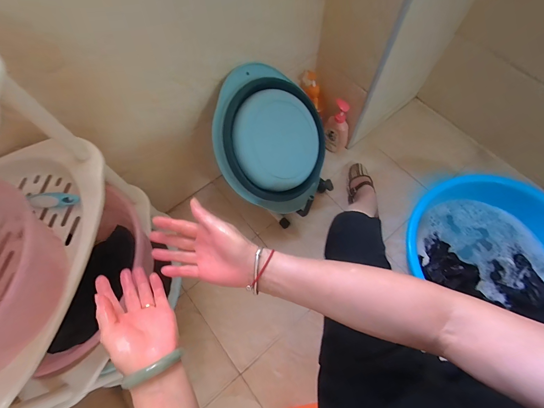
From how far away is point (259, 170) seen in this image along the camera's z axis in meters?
0.695

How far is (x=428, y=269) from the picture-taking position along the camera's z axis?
760mm

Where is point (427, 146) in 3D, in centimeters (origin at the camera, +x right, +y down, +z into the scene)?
(67.9, -24.9, 115.1)

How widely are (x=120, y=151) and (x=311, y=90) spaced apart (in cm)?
61.4

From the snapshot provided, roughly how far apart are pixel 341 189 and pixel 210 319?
0.636 meters

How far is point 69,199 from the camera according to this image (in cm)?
47.0

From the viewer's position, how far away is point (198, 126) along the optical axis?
0.757 m

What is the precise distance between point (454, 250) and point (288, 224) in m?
0.524

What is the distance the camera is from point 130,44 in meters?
0.557

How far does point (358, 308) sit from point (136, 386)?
0.247 m

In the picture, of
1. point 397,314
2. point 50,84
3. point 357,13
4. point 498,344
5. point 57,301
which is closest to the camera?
point 498,344

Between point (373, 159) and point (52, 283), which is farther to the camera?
point (373, 159)

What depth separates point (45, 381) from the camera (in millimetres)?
500

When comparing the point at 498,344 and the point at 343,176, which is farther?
the point at 343,176

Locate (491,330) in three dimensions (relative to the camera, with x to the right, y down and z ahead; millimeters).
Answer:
(197, 114, 237)

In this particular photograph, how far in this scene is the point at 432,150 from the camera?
1.143 m

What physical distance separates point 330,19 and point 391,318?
784mm

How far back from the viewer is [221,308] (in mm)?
838

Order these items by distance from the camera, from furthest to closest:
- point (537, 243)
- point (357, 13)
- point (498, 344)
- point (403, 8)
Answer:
point (537, 243)
point (357, 13)
point (403, 8)
point (498, 344)

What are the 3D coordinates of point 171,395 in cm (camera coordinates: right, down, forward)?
(-10.7, 20.3, 28.1)

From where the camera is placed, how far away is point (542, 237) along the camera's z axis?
82.6 cm

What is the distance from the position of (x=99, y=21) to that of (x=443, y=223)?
1.048 metres

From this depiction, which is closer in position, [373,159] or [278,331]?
[278,331]
